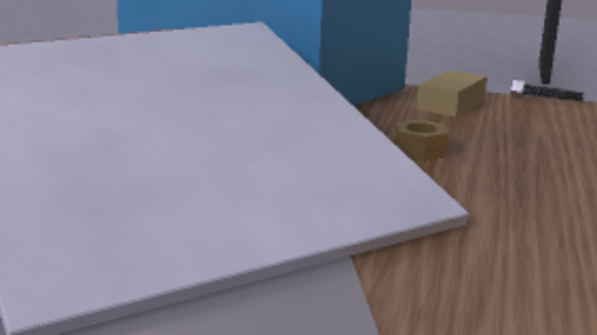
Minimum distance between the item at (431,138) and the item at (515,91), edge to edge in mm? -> 89
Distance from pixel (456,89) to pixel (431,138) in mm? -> 65
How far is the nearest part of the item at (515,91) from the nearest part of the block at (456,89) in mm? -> 13
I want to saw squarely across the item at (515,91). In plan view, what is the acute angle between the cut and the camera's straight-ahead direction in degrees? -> 25
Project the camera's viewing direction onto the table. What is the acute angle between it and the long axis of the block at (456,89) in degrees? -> 33
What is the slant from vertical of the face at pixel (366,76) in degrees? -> 0
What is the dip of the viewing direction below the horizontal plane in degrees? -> 21
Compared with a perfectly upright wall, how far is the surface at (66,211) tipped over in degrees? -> 74
